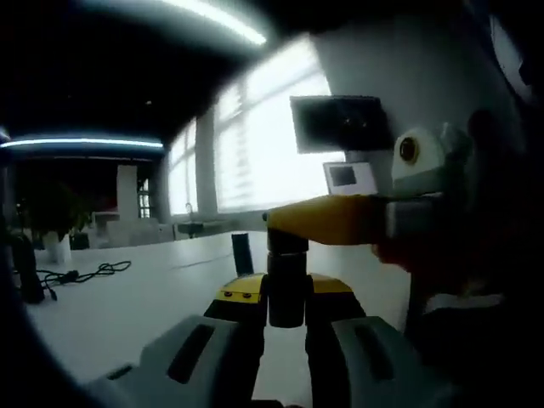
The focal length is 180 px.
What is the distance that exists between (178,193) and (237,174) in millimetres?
1886

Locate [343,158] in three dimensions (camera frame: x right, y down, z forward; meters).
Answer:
(0.480, -0.274, 1.225)

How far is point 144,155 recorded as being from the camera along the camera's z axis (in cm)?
342.6

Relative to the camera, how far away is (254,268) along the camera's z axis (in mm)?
471

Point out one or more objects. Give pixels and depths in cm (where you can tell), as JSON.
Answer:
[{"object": "wall monitor", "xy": [340, 124], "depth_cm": 93.8}, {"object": "dark cosmetic bottle", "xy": [286, 285], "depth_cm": 9.8}, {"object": "white table", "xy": [127, 306]}]

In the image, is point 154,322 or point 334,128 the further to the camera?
point 334,128

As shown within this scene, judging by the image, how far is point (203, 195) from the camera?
2554 millimetres

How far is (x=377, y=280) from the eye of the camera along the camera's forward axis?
0.924 feet

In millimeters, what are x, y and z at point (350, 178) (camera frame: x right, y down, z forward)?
(435, -109, 1007)

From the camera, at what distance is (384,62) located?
88.5 cm

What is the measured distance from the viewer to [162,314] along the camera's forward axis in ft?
0.665

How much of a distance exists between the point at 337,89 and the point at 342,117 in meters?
0.482

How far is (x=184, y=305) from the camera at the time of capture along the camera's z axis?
0.249m

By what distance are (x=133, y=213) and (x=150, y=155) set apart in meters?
1.512

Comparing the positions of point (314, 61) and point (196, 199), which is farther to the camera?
point (196, 199)

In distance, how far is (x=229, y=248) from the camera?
75.1 cm

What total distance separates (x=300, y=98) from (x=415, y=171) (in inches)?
38.63

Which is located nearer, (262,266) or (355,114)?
(262,266)
